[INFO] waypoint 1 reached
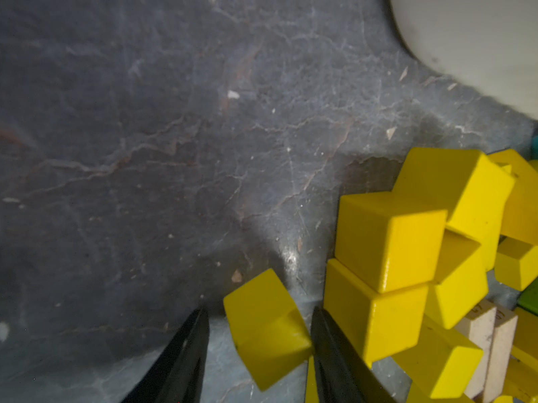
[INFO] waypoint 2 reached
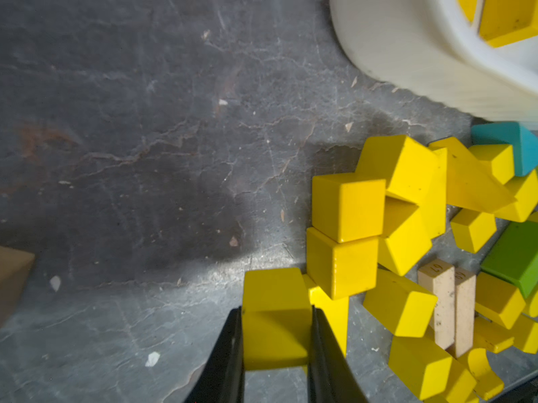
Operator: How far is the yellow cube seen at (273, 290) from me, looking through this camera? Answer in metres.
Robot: 0.088
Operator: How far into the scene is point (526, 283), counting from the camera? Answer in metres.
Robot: 0.194
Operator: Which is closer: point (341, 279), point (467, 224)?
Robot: point (341, 279)
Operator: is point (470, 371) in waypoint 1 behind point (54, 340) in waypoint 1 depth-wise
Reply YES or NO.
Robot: YES
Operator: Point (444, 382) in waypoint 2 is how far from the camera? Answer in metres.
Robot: 0.175
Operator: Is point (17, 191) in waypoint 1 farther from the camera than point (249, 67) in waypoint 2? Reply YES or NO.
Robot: NO
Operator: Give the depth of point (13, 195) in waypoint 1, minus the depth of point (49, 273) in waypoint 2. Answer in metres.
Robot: -0.038
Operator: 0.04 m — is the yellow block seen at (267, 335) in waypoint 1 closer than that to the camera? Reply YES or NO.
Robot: NO
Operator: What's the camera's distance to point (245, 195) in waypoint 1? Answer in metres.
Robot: 0.089
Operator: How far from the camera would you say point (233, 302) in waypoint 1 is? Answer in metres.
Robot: 0.093
